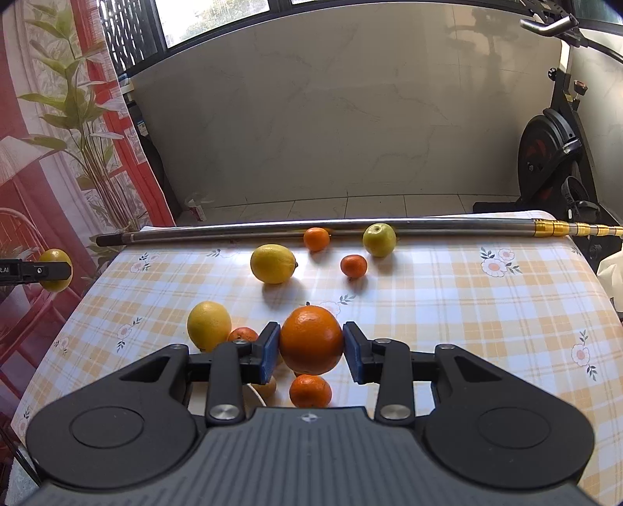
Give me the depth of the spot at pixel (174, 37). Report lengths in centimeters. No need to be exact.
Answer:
roughly 118 centimeters
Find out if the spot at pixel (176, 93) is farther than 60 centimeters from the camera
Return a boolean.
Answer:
true
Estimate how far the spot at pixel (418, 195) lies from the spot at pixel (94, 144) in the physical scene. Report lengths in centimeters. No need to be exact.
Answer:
roughly 145 centimeters
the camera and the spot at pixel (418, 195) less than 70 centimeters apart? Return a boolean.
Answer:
false
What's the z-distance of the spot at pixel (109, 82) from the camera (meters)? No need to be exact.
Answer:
roughly 0.69 meters
